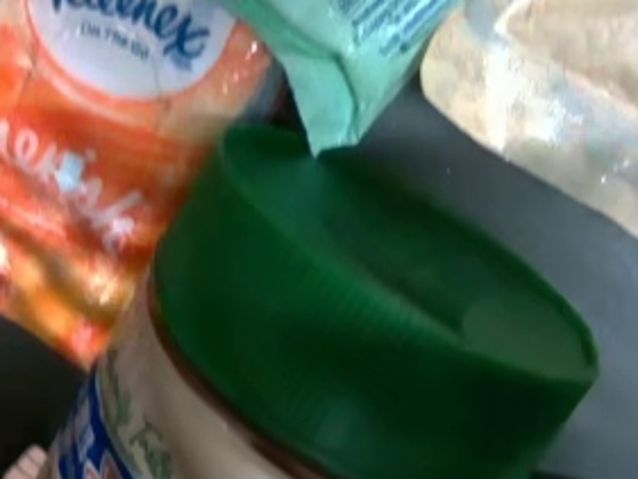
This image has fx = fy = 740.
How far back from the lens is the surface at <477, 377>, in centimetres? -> Along the camera's viewing axis, the surface at <477, 377> is 9.1 cm out.
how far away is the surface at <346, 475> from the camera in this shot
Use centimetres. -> The z-distance from the camera to the surface at <346, 475> is 9.1 cm.
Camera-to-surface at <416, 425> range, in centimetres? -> The distance between the lens and the surface at <416, 425> is 9.0 cm.
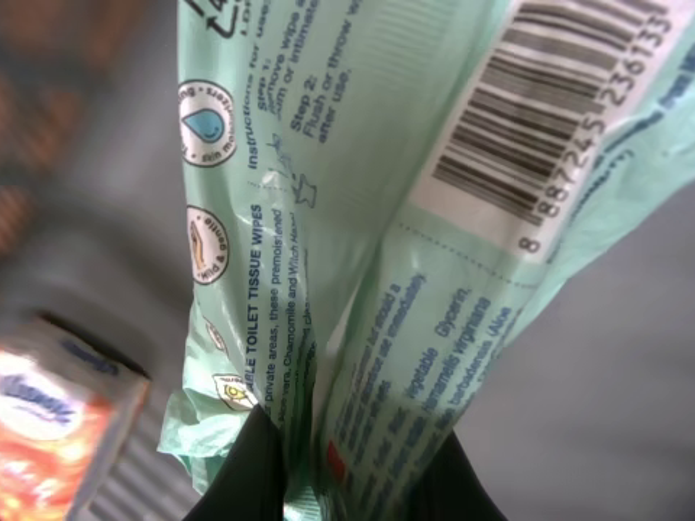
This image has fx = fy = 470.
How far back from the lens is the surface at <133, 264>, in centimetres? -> Along the camera's viewing axis, the surface at <133, 264> is 15.9 cm out.
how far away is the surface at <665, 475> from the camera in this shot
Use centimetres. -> The z-distance from the camera to the surface at <665, 475> is 15.4 cm.
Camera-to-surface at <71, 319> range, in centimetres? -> The distance between the lens and the surface at <71, 319> is 17.0 cm.
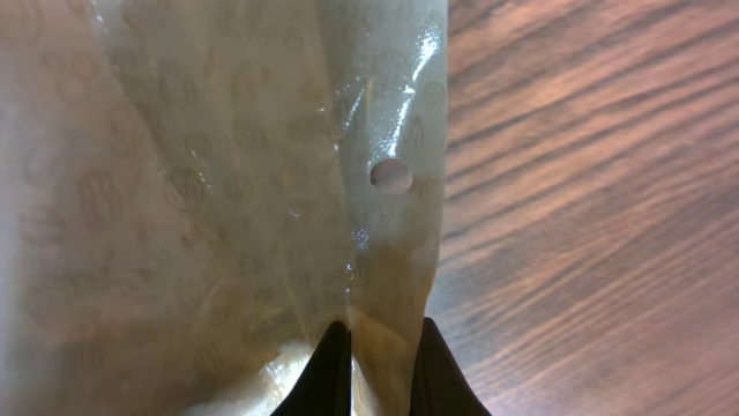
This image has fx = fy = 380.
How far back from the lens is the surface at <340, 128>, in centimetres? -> Along the camera's viewing axis, the surface at <340, 128> is 7.4 cm out.
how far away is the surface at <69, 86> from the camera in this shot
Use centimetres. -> The z-distance from the camera to the surface at <69, 86> is 6.2 cm.
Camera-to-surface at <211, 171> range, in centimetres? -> The distance between the lens and the surface at <211, 171> is 7.2 cm.
